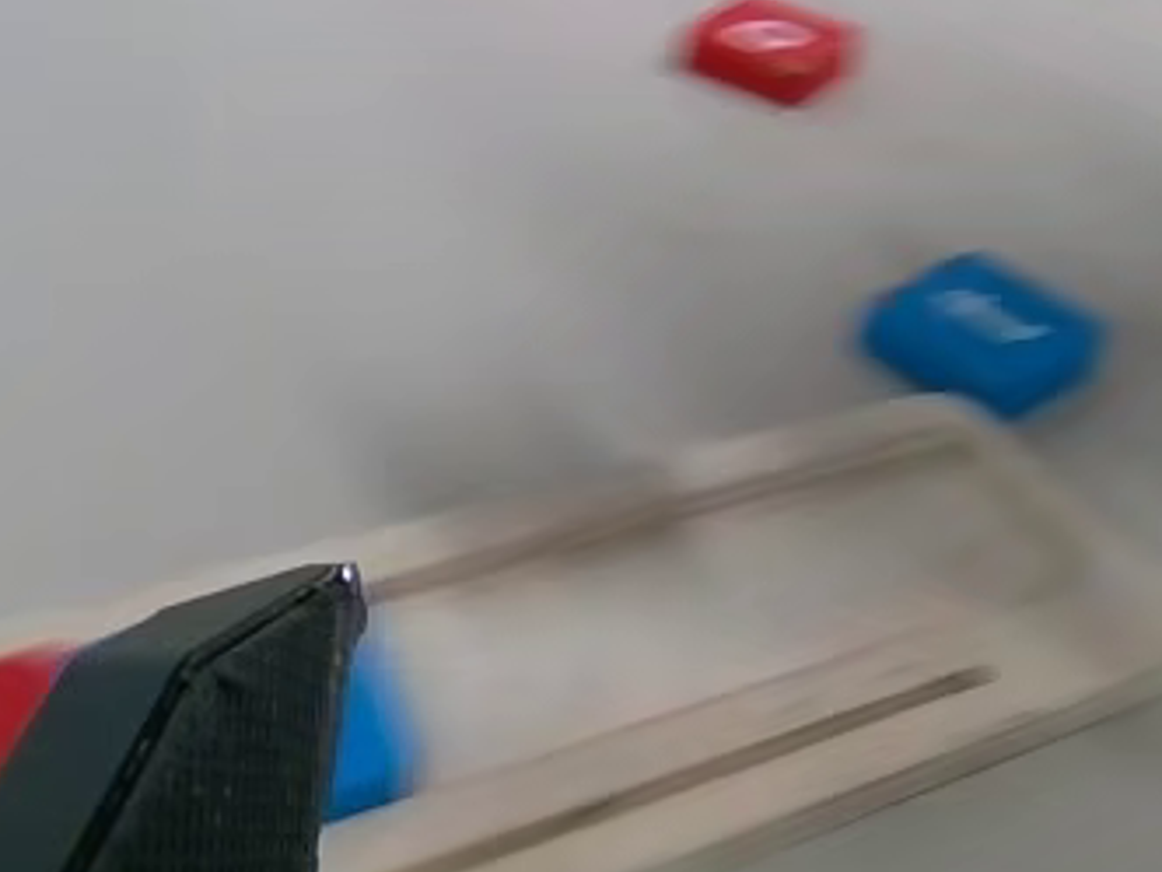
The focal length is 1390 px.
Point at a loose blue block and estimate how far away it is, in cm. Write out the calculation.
Location: (985, 334)
Edges: (887, 290), (1081, 387)
Size in the image = √((1081 − 887)² + (387 − 290)²) = 217 px
Actual size ≈ 3.5 cm
Distance from the camera = focal length × actual size ÷ size in the image = 1390 × 3.5 ÷ 217 = 22.4 cm
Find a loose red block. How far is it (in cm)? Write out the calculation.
Location: (771, 47)
Edges: (693, 23), (846, 73)
Size in the image = √((846 − 693)² + (73 − 23)²) = 161 px
Actual size ≈ 3.5 cm
Distance from the camera = focal length × actual size ÷ size in the image = 1390 × 3.5 ÷ 161 = 30.2 cm
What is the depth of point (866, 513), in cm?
19.4
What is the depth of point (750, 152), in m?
0.278
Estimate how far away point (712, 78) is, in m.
0.299
